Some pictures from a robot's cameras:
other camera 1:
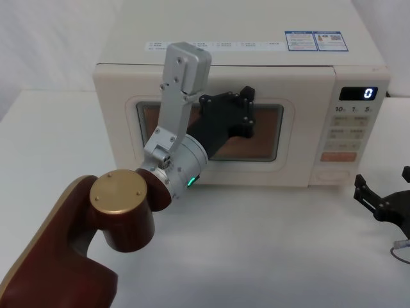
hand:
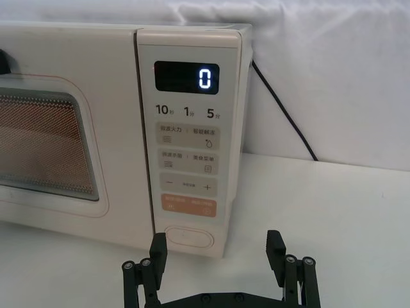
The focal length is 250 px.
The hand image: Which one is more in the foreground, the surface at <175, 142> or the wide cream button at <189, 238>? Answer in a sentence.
The surface at <175, 142> is in front.
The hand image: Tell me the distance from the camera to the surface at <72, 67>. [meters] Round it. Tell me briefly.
0.22 meters, roughly.
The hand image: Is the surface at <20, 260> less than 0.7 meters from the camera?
yes
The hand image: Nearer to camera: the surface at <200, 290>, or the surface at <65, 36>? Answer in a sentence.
The surface at <65, 36> is closest.
